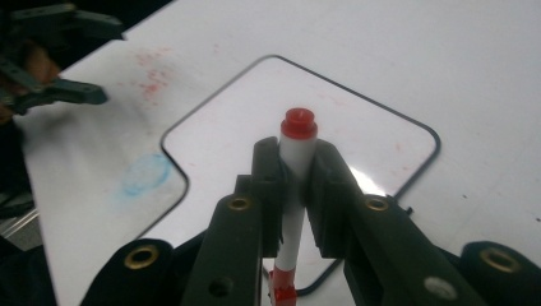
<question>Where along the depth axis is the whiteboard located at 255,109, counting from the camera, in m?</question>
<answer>Roughly 0.265 m.</answer>
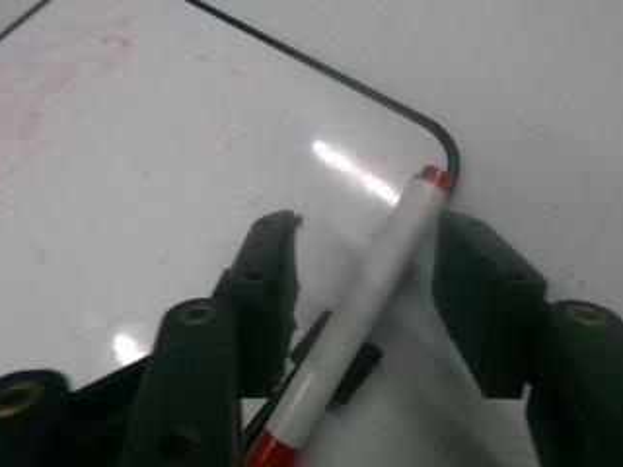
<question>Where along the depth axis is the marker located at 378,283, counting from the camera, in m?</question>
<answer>Roughly 0.113 m.</answer>
